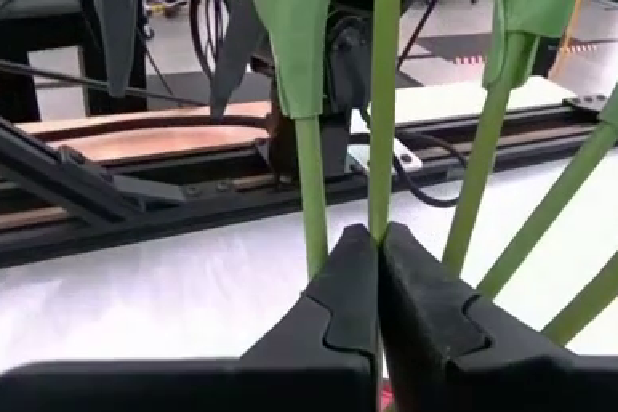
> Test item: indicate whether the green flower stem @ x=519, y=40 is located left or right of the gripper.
The answer is right.
